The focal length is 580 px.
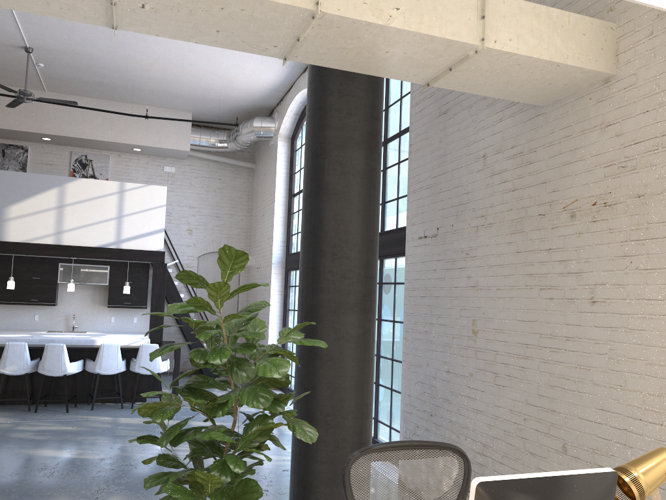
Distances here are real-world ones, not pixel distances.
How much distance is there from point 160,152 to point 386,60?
9769 millimetres

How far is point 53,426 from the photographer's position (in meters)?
7.14

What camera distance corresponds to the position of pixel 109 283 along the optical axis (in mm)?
11246

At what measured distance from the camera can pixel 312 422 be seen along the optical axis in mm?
3591

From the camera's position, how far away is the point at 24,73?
33.0 feet

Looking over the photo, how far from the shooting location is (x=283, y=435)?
7.15 metres

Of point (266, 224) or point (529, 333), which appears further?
point (266, 224)

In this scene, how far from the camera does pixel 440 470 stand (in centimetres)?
248

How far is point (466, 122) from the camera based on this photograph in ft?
15.3

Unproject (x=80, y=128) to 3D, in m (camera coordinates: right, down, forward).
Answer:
(-4.86, -2.51, 11.12)

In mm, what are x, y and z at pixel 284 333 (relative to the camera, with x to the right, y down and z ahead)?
(-132, 201, 1569)

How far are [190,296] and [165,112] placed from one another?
3.86 metres

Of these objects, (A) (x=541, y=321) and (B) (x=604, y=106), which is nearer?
(B) (x=604, y=106)

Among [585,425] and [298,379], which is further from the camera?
[298,379]

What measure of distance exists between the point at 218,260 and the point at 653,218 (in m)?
2.40

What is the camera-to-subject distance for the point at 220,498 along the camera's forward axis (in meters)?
1.42

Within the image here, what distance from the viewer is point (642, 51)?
306 cm

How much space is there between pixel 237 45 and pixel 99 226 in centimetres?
717

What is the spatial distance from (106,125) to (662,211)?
1063 cm

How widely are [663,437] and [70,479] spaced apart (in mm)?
4738

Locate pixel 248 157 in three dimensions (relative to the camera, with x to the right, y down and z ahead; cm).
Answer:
(-190, -228, 1304)

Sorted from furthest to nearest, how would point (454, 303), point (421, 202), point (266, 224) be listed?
point (266, 224)
point (421, 202)
point (454, 303)

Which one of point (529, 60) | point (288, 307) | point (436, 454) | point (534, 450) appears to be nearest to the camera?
point (436, 454)
